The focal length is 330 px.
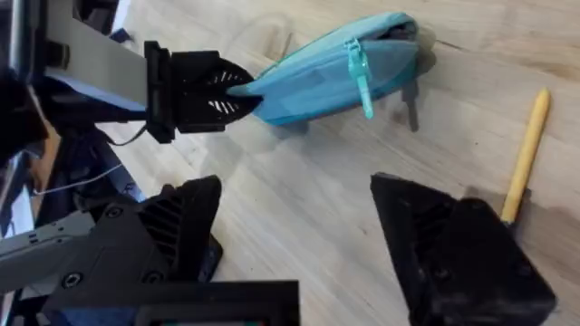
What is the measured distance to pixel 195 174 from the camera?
0.581 metres

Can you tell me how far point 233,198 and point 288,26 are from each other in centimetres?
26.8

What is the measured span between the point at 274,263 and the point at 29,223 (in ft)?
4.817

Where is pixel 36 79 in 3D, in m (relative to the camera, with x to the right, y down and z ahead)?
(-0.184, -0.057, 0.237)

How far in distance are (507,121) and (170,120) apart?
32.1cm

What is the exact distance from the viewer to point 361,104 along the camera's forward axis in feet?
1.268

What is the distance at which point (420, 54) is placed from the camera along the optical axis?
0.346m

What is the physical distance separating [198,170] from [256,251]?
19.1 cm

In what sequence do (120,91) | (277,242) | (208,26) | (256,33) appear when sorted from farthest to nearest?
(208,26)
(256,33)
(277,242)
(120,91)

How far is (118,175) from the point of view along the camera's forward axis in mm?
1530

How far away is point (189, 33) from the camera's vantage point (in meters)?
0.638

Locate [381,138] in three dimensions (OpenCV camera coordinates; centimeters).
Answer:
(9.7, -2.2, 36.6)

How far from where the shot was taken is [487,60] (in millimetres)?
306

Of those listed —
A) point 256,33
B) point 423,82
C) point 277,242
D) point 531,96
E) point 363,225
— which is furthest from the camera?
point 256,33

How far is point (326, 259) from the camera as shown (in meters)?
0.395

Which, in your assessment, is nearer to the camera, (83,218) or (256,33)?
(83,218)

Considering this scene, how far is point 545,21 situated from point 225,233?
0.462 meters

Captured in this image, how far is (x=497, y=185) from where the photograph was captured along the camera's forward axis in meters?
0.292

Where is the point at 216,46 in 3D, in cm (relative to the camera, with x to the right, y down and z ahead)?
(-13.6, -19.6, 57.9)

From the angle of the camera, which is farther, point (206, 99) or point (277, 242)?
point (277, 242)

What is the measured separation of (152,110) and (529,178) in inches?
13.94

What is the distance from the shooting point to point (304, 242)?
1.372 ft

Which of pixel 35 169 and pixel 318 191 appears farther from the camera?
pixel 35 169
